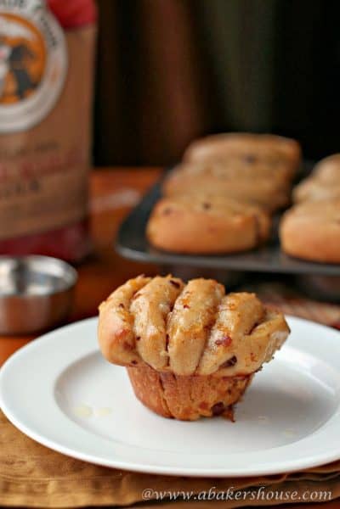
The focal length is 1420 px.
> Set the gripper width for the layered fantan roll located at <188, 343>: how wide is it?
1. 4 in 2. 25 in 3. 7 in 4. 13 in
1
